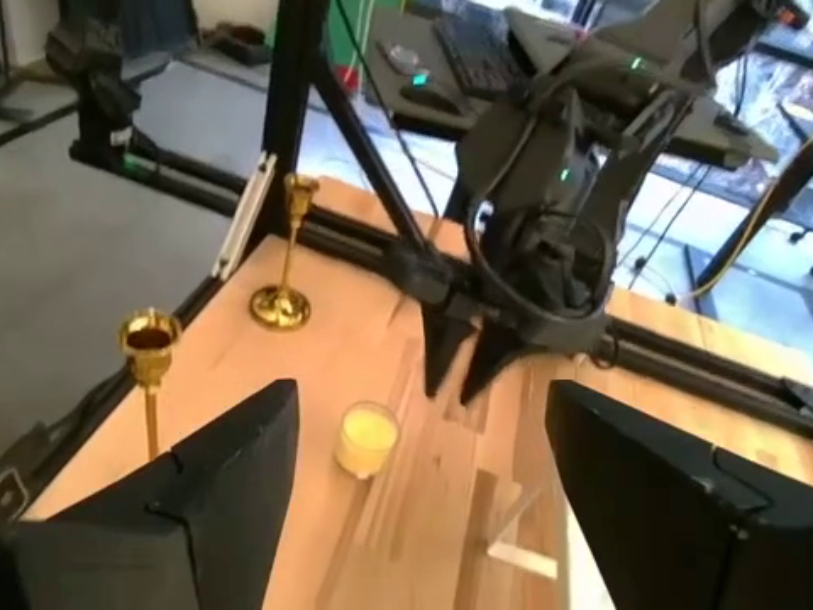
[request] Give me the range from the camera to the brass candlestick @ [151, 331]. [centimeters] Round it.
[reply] 30cm
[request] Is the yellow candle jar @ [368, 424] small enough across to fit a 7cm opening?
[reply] Yep
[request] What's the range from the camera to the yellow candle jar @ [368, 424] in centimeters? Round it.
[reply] 47cm
